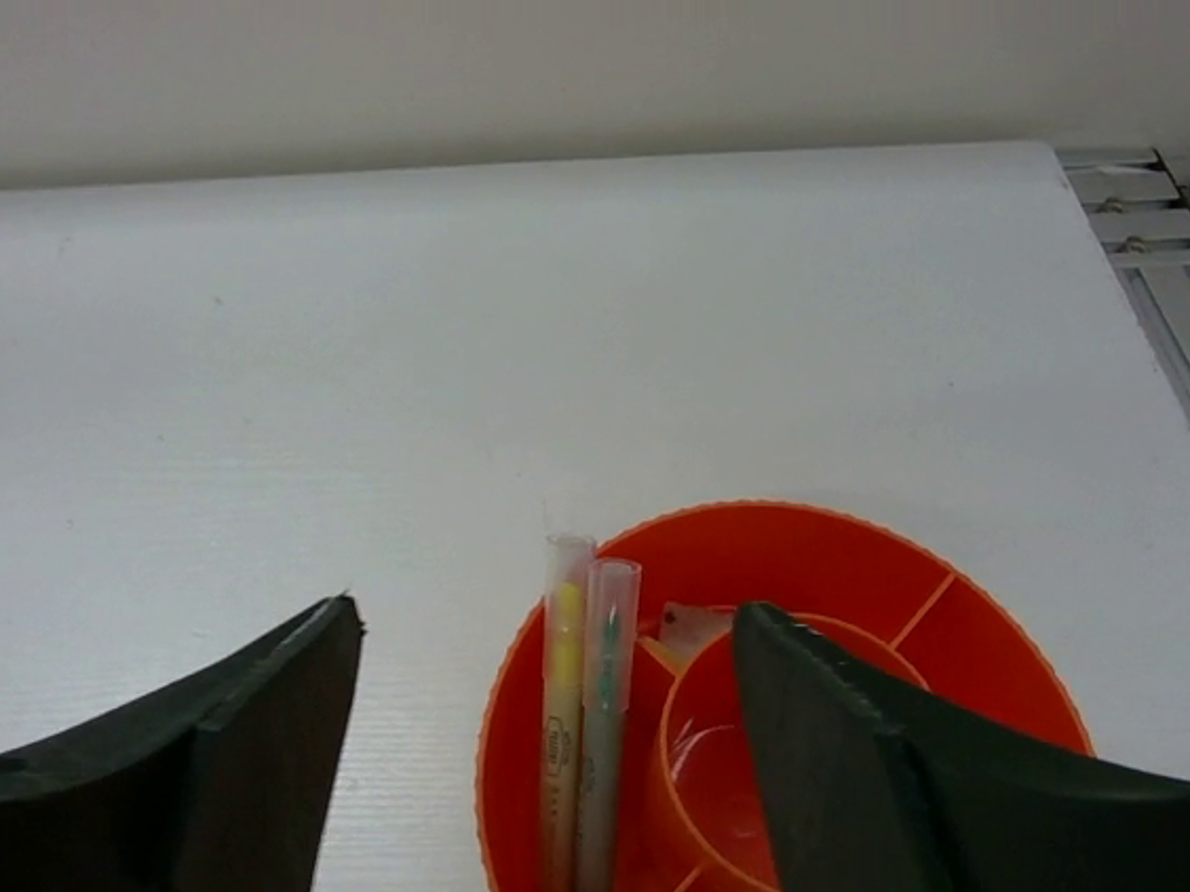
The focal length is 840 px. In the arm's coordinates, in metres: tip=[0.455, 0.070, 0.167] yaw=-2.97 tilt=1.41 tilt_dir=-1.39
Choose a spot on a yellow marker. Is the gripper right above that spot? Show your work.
Yellow marker: pixel (570, 553)
Going straight down, the gripper lands at: (556, 741)
Offset right in the image ≈ 0.005 m
Offset up in the image ≈ 0.043 m
Image right, in the arm's axes = (cos(yaw), sin(yaw)) = (cos(-2.97), sin(-2.97)) = (-0.985, -0.171)
Image up, in the arm's axes = (-sin(yaw), cos(yaw)) = (0.171, -0.985)
Move = offset right × image right + offset up × image up = 0.005 × (-0.985, -0.171) + 0.043 × (0.171, -0.985) = (0.002, -0.043) m
New position = tip + move = (0.455, 0.070) + (0.002, -0.043) = (0.457, 0.027) m
Length of the move = √(0.002² + (-0.043)²) = 0.043 m
Lined up (within 0.02 m)? 0.043 ≥ 0.02, so no
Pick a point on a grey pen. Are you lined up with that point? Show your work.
Grey pen: pixel (617, 578)
Going straight down, the gripper lands at: (556, 741)
Offset right in the image ≈ 0.017 m
Offset up in the image ≈ 0.035 m
Image right, in the arm's axes = (cos(yaw), sin(yaw)) = (cos(-2.97), sin(-2.97)) = (-0.985, -0.171)
Image up, in the arm's axes = (-sin(yaw), cos(yaw)) = (0.171, -0.985)
Move = offset right × image right + offset up × image up = 0.017 × (-0.985, -0.171) + 0.035 × (0.171, -0.985) = (-0.011, -0.037) m
New position = tip + move = (0.455, 0.070) + (-0.011, -0.037) = (0.444, 0.033) m
Length of the move = √((-0.011)² + (-0.037)²) = 0.039 m
Lined up (within 0.02 m)? 0.039 ≥ 0.02, so no
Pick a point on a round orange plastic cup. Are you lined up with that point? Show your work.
Round orange plastic cup: pixel (851, 578)
Going straight down, the gripper lands at: (556, 741)
Offset right in the image ≈ 0.085 m
Offset up in the image ≈ 0.047 m
Image right, in the arm's axes = (cos(yaw), sin(yaw)) = (cos(-2.97), sin(-2.97)) = (-0.985, -0.171)
Image up, in the arm's axes = (-sin(yaw), cos(yaw)) = (0.171, -0.985)
Move = offset right × image right + offset up × image up = 0.085 × (-0.985, -0.171) + 0.047 × (0.171, -0.985) = (-0.076, -0.061) m
New position = tip + move = (0.455, 0.070) + (-0.076, -0.061) = (0.379, 0.009) m
Length of the move = √((-0.076)² + (-0.061)²) = 0.097 m
Lined up (within 0.02 m)? 0.097 ≥ 0.02, so no
